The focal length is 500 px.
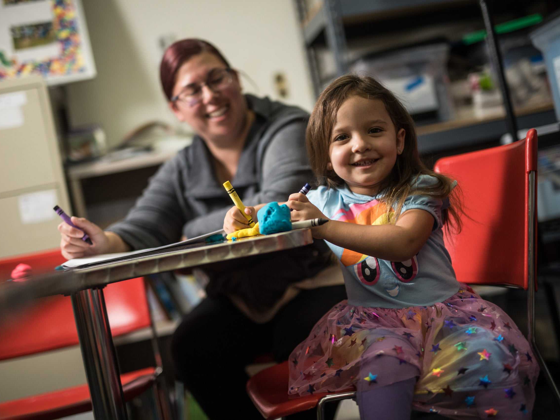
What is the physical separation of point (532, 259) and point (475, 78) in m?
1.43

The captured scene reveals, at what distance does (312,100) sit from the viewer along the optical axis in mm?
2427

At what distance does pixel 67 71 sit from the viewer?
6.81 ft

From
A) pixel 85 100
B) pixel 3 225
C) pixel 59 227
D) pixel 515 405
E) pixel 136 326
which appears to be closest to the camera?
pixel 515 405

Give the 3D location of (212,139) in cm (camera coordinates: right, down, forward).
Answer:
(-18, -19, 137)

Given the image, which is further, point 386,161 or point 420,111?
point 420,111

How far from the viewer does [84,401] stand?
1.12 meters

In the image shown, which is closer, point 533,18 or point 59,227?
point 59,227

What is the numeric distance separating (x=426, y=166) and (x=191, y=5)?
1781 millimetres

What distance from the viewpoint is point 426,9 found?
2.27 meters

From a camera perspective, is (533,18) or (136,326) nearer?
(136,326)

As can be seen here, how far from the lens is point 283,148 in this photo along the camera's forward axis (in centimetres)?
121

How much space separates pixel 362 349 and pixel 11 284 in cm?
49

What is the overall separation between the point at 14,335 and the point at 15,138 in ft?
2.85

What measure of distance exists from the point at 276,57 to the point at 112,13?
2.52 ft

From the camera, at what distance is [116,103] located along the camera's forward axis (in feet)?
7.58

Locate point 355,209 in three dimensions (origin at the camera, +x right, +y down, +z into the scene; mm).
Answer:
(138, -1, 915)

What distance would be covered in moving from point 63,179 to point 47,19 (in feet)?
2.31

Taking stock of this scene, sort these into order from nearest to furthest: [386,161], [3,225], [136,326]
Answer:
[386,161], [136,326], [3,225]

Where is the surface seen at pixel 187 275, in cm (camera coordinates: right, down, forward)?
(-27, 19, 145)

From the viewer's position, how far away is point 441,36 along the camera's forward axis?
2.08 m

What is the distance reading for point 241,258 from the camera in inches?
48.6

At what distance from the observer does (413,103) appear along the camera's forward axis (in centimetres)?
201
